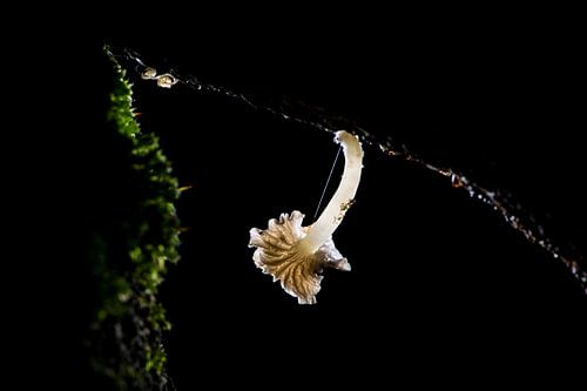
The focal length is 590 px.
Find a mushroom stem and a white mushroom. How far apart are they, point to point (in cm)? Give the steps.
Mushroom stem: at (339, 195), depth ≈ 9.7 cm
White mushroom: at (311, 241), depth ≈ 10.2 cm
Gap in the image plane ≈ 0.9 cm
Depth gap = 10.2 - 9.7 = 0.5 cm
Straight-line distance = √(gap in the image plane² + depth gap²) = √(0.9² + 0.5²) = 1.0 cm
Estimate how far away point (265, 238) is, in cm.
10.7
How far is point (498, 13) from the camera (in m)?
0.061
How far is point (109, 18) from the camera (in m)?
0.071
